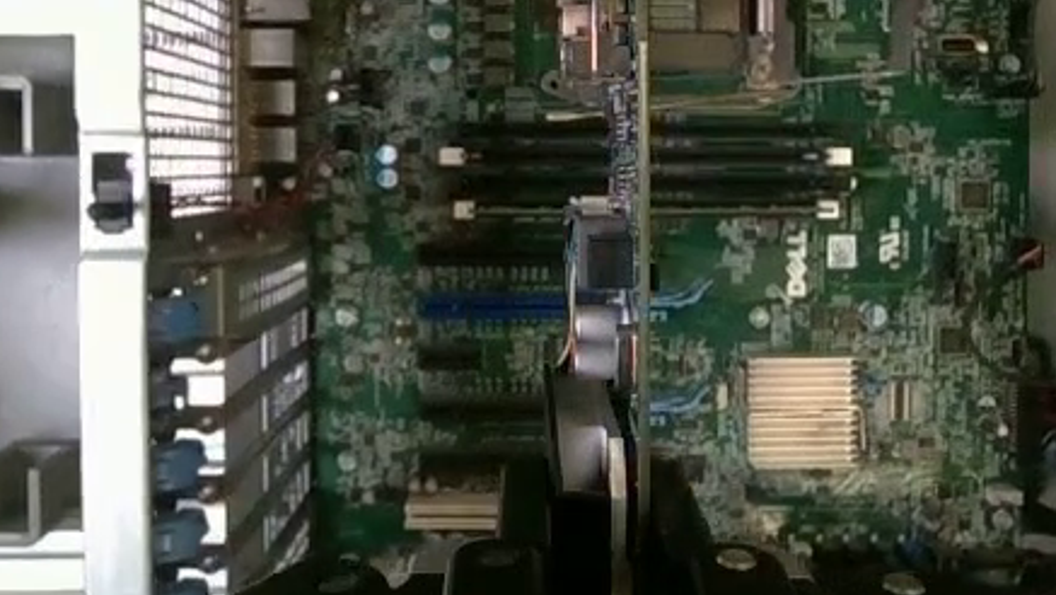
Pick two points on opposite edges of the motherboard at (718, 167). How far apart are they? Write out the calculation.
Physical size ≈ 29.2 cm
Edge pixels: (280, 171), (1024, 165)
Size in pixels = √((1024 - 280)² + (171 - 165)²) = 744 px
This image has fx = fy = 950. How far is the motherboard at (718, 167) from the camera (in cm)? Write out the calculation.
Depth = focal length × physical size / size in pixels = 950 × 29.2 / 744 = 37.3 cm
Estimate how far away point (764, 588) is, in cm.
10.1
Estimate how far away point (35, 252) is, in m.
0.399
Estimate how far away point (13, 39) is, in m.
0.398
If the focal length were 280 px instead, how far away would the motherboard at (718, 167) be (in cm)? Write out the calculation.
Depth = focal length × physical size / size in pixels = 280 × 29.2 / 744 = 11.0 cm
